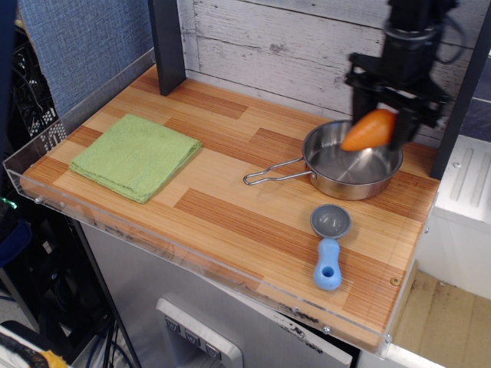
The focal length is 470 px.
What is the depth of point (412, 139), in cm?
43.8
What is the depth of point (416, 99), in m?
0.40
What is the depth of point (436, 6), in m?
0.35
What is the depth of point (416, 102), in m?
0.40
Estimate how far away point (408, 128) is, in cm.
40.6
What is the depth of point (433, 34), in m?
0.37
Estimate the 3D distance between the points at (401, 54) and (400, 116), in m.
0.06
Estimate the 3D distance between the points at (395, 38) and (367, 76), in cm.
6.2
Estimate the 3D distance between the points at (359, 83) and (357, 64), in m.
0.02
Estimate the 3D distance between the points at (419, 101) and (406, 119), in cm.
1.8
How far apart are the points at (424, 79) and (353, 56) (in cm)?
6.8
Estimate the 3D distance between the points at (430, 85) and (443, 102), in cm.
2.4
